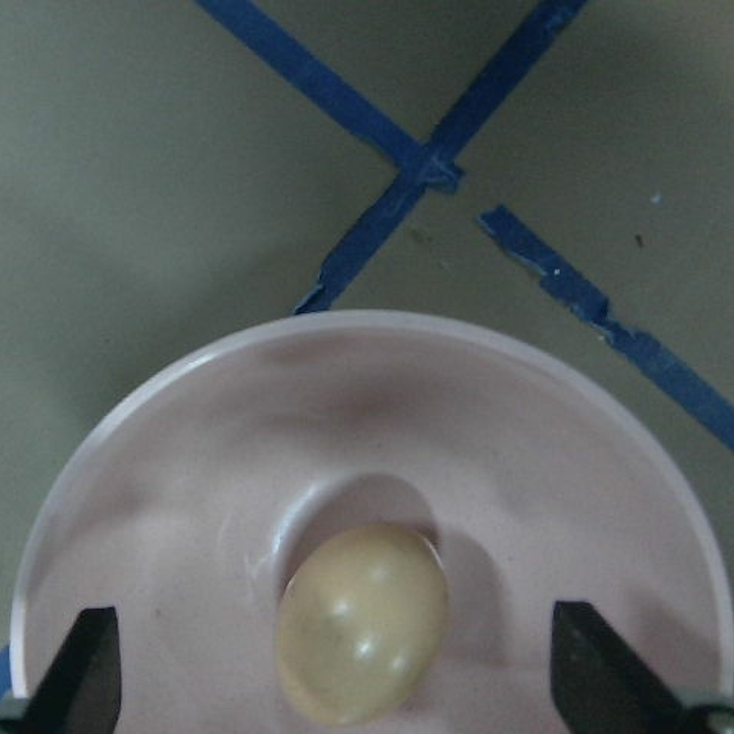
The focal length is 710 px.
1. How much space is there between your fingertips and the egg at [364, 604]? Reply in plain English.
Right now, the egg at [364, 604] is 0.021 m from the gripper tips.
